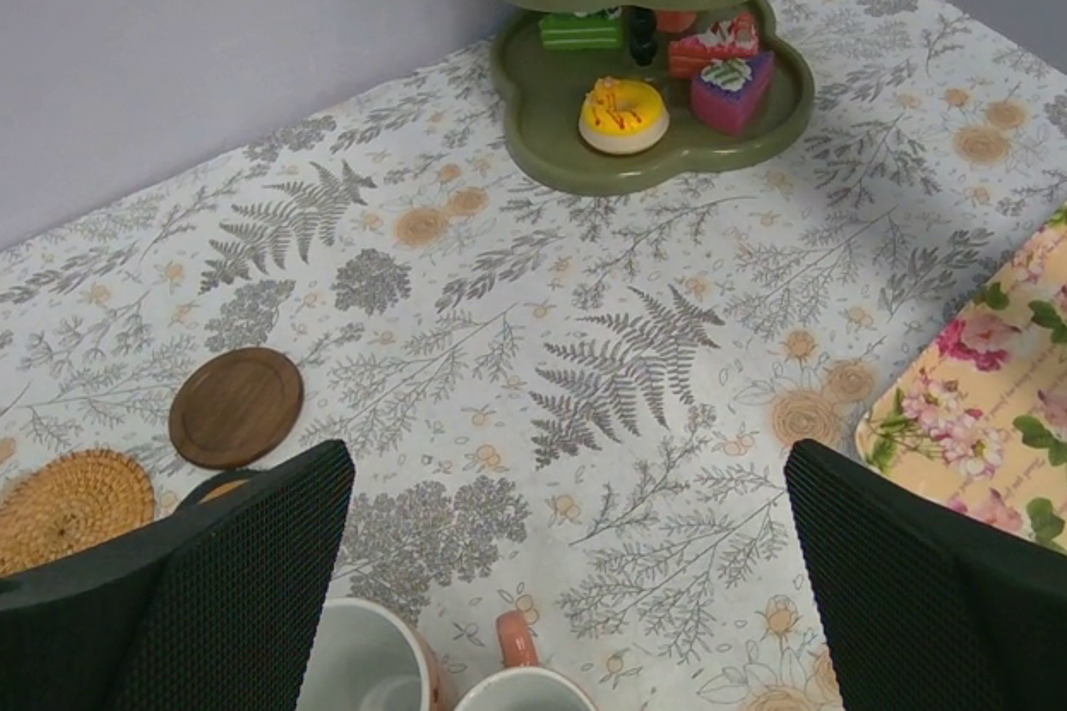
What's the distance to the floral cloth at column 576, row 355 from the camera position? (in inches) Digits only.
19.2
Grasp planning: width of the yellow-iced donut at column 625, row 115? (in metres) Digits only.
0.068
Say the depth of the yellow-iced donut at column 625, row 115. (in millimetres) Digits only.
558
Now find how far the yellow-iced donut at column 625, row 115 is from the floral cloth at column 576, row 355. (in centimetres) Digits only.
19.9
